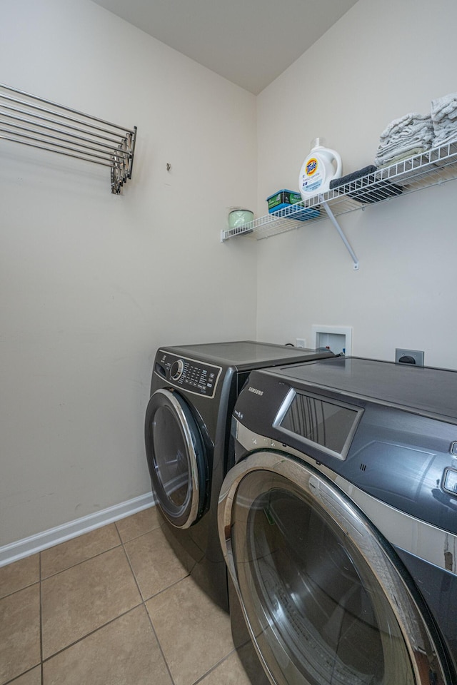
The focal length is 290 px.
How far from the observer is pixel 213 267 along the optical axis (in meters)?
1.91

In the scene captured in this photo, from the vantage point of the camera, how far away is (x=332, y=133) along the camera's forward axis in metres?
1.52

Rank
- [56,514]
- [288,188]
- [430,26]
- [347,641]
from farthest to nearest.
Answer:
[288,188], [56,514], [430,26], [347,641]

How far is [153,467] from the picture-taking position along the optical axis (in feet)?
4.75

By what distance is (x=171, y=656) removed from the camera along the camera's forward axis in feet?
3.19

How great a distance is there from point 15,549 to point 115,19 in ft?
8.79

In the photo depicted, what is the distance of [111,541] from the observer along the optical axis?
1.48 metres

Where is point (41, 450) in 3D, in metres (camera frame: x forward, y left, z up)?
(1.40, 0.91, -0.53)

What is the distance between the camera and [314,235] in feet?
5.50

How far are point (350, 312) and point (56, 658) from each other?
5.93 feet

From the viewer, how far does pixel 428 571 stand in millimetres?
435

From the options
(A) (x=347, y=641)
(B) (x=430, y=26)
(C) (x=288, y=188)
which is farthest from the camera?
(C) (x=288, y=188)

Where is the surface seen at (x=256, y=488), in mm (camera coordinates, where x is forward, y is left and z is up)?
(807, -79, -410)

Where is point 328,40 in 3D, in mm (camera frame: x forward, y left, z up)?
(1543, -539, 1625)

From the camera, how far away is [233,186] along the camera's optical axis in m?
1.97

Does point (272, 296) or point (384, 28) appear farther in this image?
point (272, 296)

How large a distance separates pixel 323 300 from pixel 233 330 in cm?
66

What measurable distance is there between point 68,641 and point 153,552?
0.44m

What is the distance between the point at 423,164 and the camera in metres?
1.02

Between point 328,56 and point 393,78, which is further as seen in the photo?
point 328,56

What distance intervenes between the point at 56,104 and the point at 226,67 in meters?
1.17

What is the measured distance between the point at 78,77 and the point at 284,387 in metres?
1.77
